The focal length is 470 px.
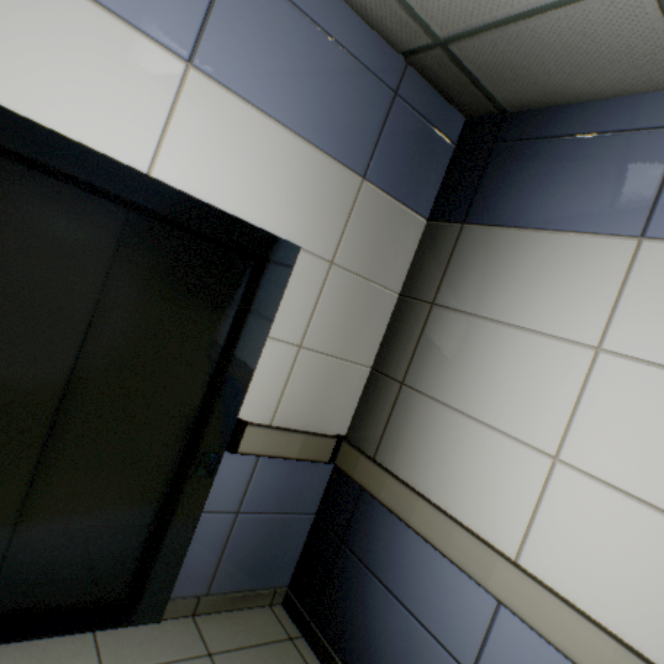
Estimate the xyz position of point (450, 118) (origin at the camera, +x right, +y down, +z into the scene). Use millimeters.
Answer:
(738, -1306, 2828)

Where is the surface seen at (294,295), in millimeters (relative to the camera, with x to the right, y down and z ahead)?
(-191, -194, 2542)

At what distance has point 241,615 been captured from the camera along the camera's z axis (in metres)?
2.79

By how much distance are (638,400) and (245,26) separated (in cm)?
227

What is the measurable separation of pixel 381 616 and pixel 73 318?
2067 mm

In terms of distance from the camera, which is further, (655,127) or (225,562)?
(225,562)

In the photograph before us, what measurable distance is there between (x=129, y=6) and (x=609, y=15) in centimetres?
183

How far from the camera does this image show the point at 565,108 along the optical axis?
233 centimetres

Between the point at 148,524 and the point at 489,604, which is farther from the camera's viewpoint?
the point at 148,524

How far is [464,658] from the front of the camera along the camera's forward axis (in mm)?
1981

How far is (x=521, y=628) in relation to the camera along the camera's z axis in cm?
183

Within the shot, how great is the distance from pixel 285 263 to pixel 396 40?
1.29 m

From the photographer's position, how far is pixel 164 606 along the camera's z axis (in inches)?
99.7

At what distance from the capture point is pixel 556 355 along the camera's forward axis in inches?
79.4

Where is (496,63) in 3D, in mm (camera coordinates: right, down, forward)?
(823, -1324, 2255)

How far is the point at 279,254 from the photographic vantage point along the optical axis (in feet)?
7.88

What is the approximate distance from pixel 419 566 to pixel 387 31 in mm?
2709

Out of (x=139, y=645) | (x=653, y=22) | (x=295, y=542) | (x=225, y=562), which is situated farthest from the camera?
(x=295, y=542)

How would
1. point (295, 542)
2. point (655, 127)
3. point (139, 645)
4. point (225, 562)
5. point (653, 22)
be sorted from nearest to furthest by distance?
point (653, 22) < point (655, 127) < point (139, 645) < point (225, 562) < point (295, 542)

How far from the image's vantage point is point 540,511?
1.89m

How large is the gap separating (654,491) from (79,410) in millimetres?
2402

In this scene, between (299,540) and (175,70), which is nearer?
(175,70)

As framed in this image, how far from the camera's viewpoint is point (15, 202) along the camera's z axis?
6.30ft
